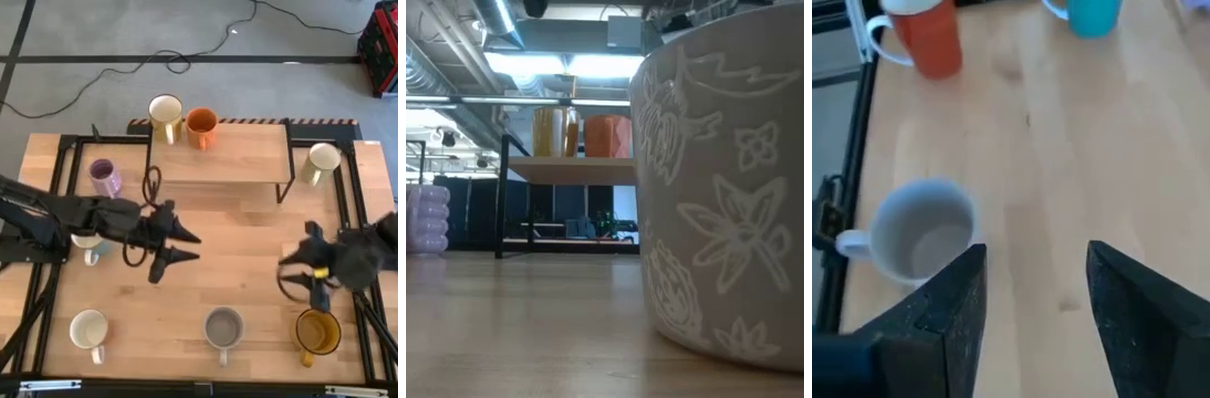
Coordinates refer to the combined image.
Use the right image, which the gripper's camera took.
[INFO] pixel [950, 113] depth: 51.1 centimeters
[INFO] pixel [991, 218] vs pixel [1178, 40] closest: pixel [991, 218]
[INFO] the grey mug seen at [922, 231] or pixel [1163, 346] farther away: the grey mug seen at [922, 231]
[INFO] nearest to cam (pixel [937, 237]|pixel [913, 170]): pixel [937, 237]
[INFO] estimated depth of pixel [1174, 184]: 41.3 centimeters
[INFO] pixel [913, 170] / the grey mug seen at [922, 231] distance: 10.9 centimeters
